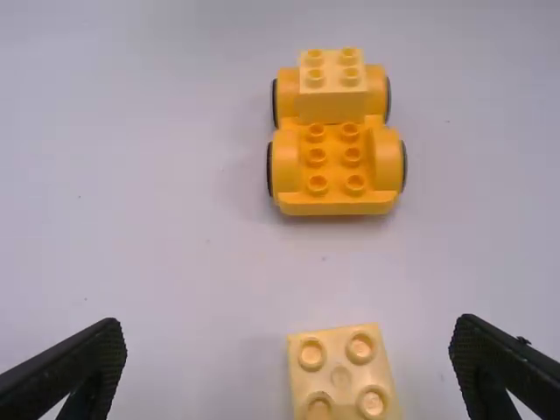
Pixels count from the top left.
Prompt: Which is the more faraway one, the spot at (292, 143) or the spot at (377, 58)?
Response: the spot at (377, 58)

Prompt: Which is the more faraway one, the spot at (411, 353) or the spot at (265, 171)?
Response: the spot at (265, 171)

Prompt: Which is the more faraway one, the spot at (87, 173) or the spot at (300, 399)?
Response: the spot at (87, 173)

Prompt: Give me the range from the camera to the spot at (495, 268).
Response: about 5.7 in

